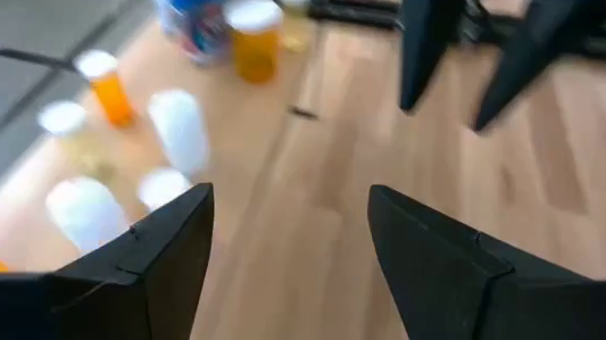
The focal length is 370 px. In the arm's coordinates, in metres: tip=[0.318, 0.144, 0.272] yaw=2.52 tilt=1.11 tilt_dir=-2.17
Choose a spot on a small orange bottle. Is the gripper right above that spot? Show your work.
Small orange bottle: pixel (97, 65)
Spot straight below the gripper: below the picture
Gap right in the picture ≈ -0.146 m
Gap up in the picture ≈ 0.177 m
Picture right, in the arm's axes = (cos(yaw), sin(yaw)) = (cos(2.52), sin(2.52)) = (-0.813, 0.582)
Picture up, in the arm's axes = (-sin(yaw), cos(yaw)) = (-0.582, -0.813)
Move = gap right × picture right + gap up × picture up = -0.146 × (-0.813, 0.582) + 0.177 × (-0.582, -0.813) = (0.016, -0.229) m
Goal = tip + move = (0.318, 0.144) + (0.016, -0.229) = (0.334, -0.085) m
Length of the move = √(0.016² + (-0.229)²) = 0.230 m
Lined up (within 0.02 m)? 0.230 ≥ 0.02, so no
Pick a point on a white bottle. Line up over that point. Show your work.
White bottle: pixel (175, 110)
Spot straight below the gripper: below the picture
Gap right in the picture ≈ -0.075 m
Gap up in the picture ≈ 0.124 m
Picture right, in the arm's axes = (cos(yaw), sin(yaw)) = (cos(2.52), sin(2.52)) = (-0.813, 0.582)
Picture up, in the arm's axes = (-sin(yaw), cos(yaw)) = (-0.582, -0.813)
Move = gap right × picture right + gap up × picture up = -0.075 × (-0.813, 0.582) + 0.124 × (-0.582, -0.813) = (-0.011, -0.144) m
Goal = tip + move = (0.318, 0.144) + (-0.011, -0.144) = (0.307, 0.000) m
Length of the move = √((-0.011)² + (-0.144)²) = 0.144 m
Lined up already (within 0.02 m)? 0.144 ≥ 0.02, so no
